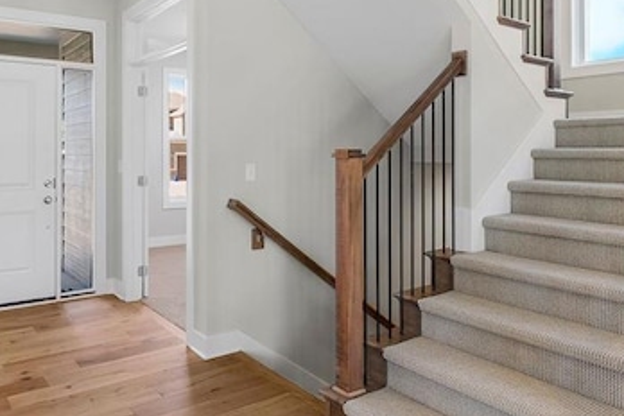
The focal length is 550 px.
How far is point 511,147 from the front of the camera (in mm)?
3241

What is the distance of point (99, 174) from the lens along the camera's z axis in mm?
4498

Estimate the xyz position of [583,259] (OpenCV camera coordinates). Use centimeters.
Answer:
(125, 22, 271)

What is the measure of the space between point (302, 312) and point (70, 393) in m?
1.55

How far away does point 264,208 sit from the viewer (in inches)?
141

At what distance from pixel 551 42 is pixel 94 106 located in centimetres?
346

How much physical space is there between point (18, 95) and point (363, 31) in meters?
2.80

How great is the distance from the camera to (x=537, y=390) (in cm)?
228

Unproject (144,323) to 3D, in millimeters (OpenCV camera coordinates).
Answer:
(-1213, 815, 4005)

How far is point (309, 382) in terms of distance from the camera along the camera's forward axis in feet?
12.2

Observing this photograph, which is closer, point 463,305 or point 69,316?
point 463,305

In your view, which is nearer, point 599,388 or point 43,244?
point 599,388

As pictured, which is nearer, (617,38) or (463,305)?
(463,305)

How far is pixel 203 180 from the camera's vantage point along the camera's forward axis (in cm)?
332

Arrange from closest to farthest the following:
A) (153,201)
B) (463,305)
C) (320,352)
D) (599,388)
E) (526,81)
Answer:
(599,388) → (463,305) → (526,81) → (320,352) → (153,201)

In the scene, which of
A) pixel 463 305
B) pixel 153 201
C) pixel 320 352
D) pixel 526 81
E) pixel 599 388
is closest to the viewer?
pixel 599 388

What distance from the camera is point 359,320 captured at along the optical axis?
2651mm

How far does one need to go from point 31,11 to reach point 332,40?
7.91 ft

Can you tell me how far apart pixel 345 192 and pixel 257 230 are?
3.58 ft

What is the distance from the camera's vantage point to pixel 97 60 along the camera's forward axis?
4399 mm

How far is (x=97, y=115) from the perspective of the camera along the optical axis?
446cm

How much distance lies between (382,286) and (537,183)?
5.65 feet

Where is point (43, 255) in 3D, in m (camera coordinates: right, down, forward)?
(-2.20, 0.38, 4.43)
